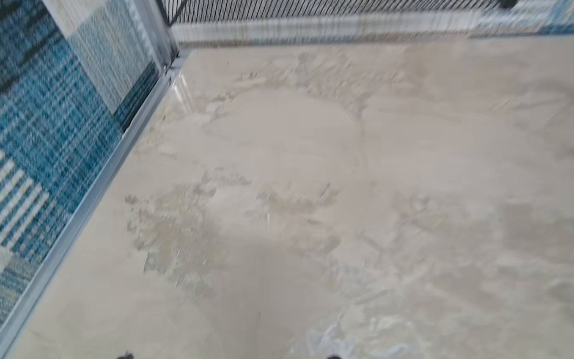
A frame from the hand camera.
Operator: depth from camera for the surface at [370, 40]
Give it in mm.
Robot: It's roughly 404 millimeters from the lens.
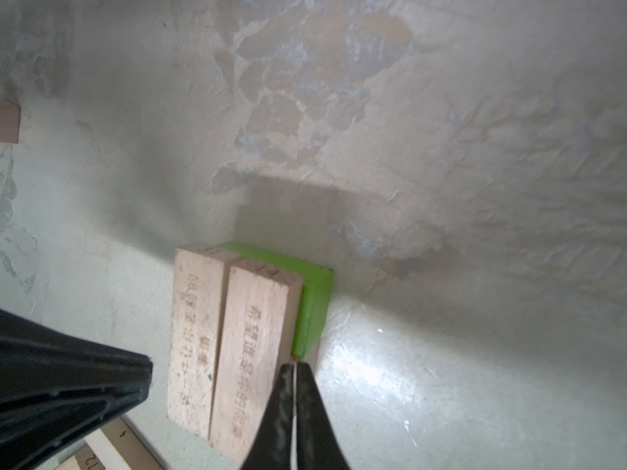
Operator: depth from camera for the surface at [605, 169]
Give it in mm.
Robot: It's roughly 95 millimeters from the lens.
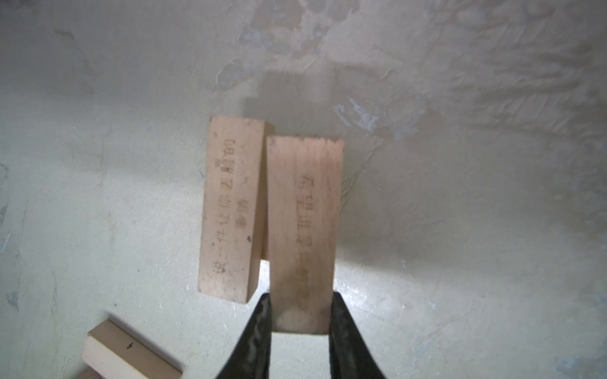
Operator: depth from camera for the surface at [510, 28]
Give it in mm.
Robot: It's roughly 101 millimeters from the lens.
